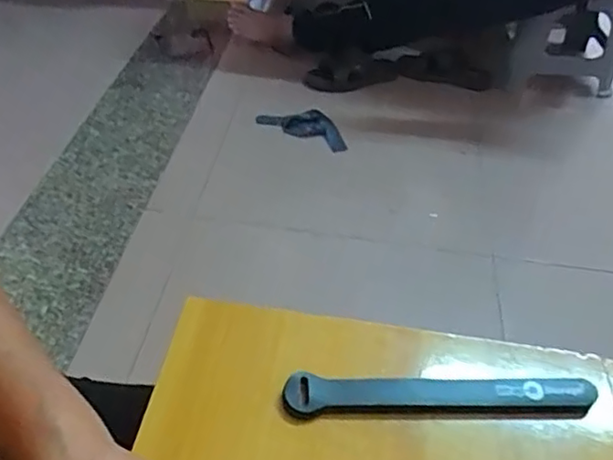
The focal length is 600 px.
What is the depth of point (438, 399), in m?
0.376
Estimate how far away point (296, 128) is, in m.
1.440
